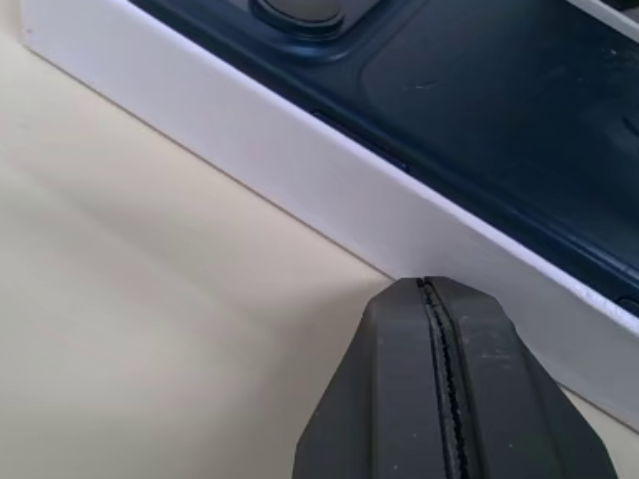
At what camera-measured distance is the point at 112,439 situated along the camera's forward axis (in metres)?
0.08

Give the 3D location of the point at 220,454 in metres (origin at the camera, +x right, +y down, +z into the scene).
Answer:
(-0.012, 0.027, 0.084)

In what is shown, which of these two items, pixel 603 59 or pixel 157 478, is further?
pixel 603 59

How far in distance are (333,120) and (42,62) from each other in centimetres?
5.6

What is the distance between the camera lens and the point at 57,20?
103 mm

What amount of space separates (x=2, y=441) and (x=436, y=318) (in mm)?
54

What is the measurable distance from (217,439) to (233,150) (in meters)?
0.04

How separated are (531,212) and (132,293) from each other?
0.189 ft

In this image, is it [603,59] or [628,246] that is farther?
[603,59]

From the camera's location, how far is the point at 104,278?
0.311ft

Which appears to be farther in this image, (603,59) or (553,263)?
(603,59)

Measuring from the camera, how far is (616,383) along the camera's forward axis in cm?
9.2

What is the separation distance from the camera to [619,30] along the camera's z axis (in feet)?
0.45

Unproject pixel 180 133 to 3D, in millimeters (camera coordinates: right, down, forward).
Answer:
(-22, -17, 106)

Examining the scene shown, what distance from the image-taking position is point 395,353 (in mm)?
70

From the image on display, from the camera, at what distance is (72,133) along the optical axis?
10.9 centimetres

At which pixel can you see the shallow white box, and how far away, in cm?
[247, 147], 10.0 cm

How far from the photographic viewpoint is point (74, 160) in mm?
106
